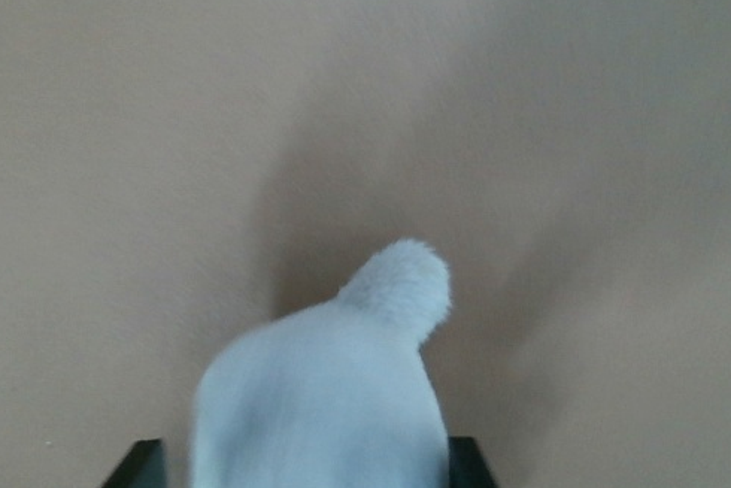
Prompt: How far are the fingers' ends from the white plush toy at (x=327, y=461) (cm)?
Response: 2.9cm.

